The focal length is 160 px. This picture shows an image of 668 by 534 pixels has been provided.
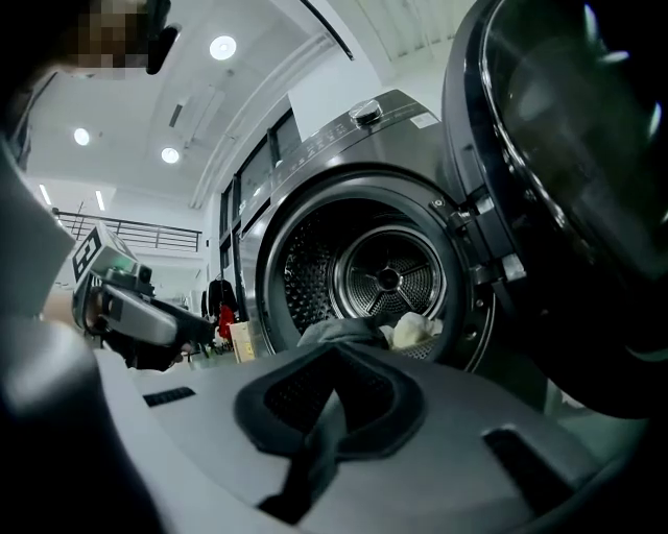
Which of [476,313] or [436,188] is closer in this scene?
[476,313]

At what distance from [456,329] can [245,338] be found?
133.3 centimetres

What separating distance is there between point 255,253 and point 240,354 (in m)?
1.26

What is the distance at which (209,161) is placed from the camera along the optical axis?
122.63 inches

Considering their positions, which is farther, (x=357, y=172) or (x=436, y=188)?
(x=357, y=172)

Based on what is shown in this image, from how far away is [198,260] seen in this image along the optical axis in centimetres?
383.1

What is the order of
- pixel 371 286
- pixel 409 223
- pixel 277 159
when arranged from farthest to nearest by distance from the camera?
pixel 277 159
pixel 371 286
pixel 409 223

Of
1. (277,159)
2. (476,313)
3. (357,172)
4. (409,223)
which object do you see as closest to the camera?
(476,313)

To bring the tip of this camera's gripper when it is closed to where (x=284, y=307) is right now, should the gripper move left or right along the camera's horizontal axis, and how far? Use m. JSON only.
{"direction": "left", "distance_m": 0.125}

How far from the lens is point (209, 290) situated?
8.040ft

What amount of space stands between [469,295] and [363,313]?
0.59 metres

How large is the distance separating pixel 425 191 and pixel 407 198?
28mm

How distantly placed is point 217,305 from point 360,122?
331.6cm

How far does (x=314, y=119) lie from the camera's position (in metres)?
1.56

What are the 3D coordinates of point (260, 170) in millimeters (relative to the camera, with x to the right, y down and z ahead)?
(-1617, -2098, 3006)

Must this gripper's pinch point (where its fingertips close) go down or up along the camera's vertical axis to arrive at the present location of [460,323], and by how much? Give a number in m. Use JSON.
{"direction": "down", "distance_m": 0.024}

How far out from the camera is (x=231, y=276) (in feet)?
10.58

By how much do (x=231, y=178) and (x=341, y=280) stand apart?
193.99 inches

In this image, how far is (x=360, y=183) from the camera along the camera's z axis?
0.26 metres

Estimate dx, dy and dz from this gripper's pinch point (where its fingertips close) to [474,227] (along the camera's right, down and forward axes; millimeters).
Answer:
(152, -91, 21)

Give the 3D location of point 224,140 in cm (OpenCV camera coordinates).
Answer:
(-271.5, -312.8, 285.2)

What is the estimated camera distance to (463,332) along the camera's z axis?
0.16m

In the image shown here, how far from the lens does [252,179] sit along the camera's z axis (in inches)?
125.82

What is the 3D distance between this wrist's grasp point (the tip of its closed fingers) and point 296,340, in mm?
322

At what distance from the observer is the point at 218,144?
2.82m

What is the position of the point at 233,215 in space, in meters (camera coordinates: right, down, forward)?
(-2.424, -1.202, 3.352)

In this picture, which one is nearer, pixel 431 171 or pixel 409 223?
pixel 431 171
